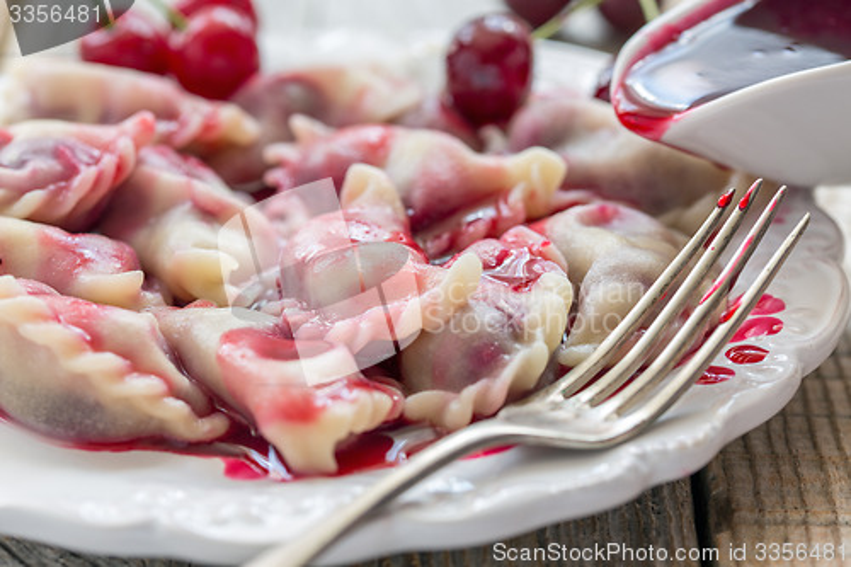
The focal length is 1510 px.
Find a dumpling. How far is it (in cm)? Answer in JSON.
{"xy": [424, 171], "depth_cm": 30.0}
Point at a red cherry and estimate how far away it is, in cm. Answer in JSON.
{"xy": [489, 68], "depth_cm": 33.5}
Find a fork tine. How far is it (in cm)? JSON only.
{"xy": [696, 315], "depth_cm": 24.8}
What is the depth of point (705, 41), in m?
0.308
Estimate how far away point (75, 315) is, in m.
0.252
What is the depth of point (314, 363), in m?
0.248
